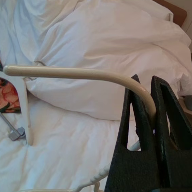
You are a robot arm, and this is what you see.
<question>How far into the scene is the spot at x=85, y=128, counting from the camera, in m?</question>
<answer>0.885 m</answer>
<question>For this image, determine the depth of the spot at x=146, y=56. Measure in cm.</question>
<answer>94.5 cm</answer>
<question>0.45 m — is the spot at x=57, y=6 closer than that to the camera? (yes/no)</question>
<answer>no</answer>
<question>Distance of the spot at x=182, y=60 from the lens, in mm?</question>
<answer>1087 mm</answer>
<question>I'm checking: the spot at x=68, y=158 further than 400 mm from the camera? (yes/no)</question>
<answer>yes</answer>
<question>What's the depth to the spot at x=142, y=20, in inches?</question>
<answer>38.6 in</answer>
